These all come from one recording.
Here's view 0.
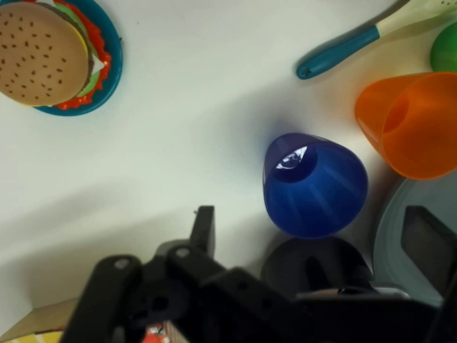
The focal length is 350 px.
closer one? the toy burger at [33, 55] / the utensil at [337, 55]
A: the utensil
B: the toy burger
B
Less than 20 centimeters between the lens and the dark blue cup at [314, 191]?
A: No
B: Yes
A
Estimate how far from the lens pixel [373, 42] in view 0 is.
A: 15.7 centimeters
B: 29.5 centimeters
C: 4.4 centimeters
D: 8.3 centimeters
B
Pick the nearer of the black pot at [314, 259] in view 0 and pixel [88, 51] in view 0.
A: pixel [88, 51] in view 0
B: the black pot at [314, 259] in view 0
A
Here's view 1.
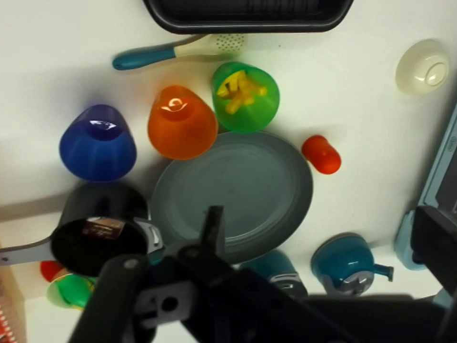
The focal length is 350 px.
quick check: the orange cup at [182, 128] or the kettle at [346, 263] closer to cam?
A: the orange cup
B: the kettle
A
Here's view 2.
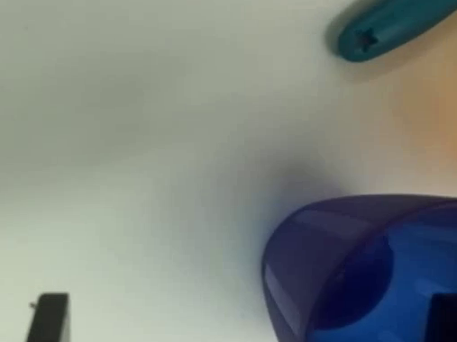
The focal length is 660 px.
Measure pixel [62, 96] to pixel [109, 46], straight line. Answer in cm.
2.3 centimeters
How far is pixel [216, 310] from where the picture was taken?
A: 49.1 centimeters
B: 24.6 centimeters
B
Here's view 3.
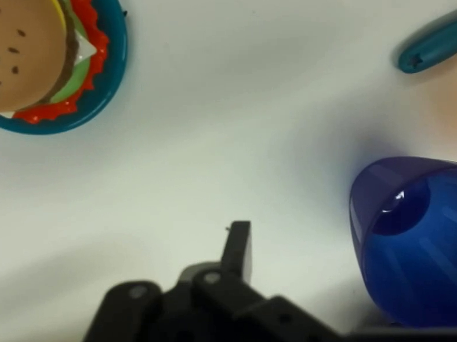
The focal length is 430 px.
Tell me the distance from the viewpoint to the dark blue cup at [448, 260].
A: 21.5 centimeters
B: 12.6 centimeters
A
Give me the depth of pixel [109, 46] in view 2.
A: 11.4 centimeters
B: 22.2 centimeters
B
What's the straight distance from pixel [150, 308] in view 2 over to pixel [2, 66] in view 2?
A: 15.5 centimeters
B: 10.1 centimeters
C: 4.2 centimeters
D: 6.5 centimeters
B
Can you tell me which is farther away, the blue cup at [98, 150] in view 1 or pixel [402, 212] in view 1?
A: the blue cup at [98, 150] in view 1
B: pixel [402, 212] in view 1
B
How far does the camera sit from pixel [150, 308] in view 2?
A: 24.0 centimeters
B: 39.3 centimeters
A
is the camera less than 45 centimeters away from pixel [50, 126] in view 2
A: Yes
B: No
A
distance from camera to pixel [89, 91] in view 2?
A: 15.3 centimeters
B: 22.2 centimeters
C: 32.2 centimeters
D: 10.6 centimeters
B
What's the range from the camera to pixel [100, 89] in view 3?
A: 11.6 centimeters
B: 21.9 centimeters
B
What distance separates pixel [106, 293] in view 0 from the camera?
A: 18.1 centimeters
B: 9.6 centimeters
B
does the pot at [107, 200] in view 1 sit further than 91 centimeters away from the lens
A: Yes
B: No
B
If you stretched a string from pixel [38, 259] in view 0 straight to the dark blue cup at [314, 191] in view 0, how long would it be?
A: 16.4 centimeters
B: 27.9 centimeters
B
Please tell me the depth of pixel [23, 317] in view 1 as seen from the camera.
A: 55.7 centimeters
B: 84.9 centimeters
A
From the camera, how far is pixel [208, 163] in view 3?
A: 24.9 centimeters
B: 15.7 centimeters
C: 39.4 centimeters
A
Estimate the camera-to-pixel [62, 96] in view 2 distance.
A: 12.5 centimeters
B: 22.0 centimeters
B
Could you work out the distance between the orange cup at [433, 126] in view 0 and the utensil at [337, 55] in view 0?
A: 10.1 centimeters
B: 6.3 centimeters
A
